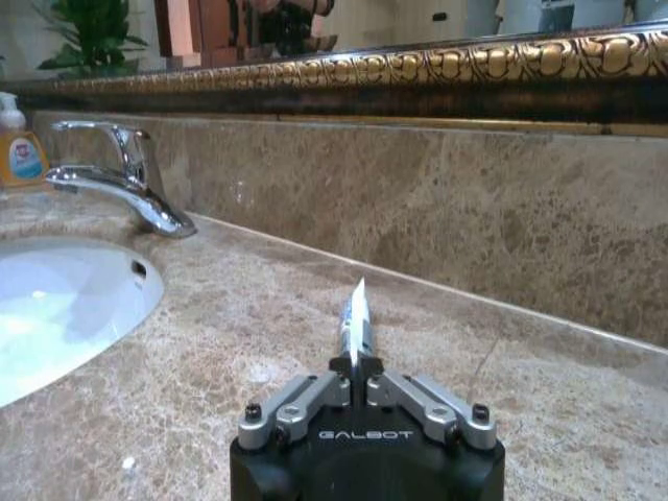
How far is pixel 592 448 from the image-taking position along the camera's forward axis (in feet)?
0.645

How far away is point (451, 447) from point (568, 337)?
0.225m

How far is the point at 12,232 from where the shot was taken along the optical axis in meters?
0.572

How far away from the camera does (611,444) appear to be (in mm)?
199

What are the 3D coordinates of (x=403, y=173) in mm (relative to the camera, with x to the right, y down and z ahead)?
(71, -67, 365)

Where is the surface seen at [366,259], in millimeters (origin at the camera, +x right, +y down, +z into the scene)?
(35, 2, 409)

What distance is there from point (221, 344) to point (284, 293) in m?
0.088

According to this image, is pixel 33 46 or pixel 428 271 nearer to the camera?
pixel 428 271

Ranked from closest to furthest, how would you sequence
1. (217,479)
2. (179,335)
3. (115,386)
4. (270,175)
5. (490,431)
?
1. (490,431)
2. (217,479)
3. (115,386)
4. (179,335)
5. (270,175)

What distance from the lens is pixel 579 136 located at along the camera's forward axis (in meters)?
0.272

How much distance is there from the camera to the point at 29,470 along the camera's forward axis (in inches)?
7.62

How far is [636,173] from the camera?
25.5 cm

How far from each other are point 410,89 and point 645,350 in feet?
0.850

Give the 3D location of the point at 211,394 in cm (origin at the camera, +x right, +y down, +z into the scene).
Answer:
(-9.0, 7.3, 24.2)

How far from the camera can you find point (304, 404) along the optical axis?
0.438 feet

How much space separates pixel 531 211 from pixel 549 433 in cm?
15.1

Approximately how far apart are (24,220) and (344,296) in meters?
0.633

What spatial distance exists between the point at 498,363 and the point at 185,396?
233 millimetres

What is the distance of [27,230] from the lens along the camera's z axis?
23.01 inches

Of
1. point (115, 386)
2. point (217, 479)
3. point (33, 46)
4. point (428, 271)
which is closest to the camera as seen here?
point (217, 479)

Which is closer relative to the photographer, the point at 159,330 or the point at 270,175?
the point at 159,330

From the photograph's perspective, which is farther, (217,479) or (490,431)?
(217,479)

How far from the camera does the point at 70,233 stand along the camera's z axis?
58.3 cm
